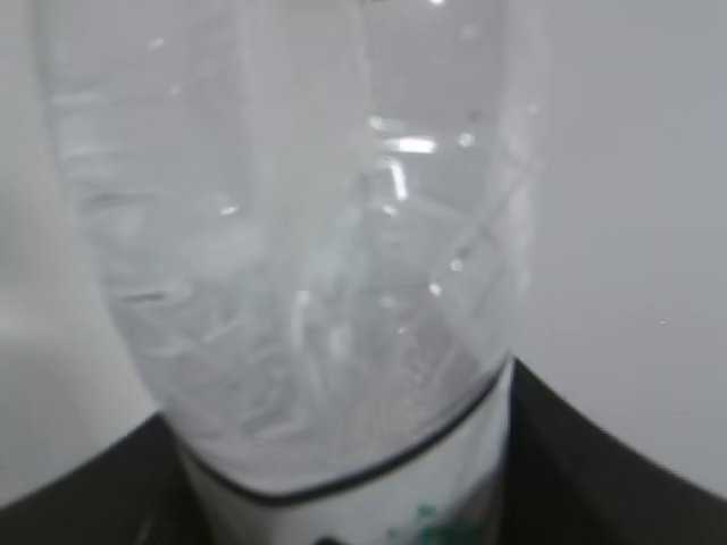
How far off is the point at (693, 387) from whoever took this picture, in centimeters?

Roughly 34.3 centimeters.

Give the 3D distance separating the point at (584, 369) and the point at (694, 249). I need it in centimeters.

The distance is about 10.5 centimeters.

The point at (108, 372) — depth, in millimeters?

Around 222 millimeters.

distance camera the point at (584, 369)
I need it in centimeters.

Maybe 35.7 centimeters.

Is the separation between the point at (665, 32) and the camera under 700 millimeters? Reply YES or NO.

YES

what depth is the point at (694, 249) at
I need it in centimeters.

35.9 centimeters or so.

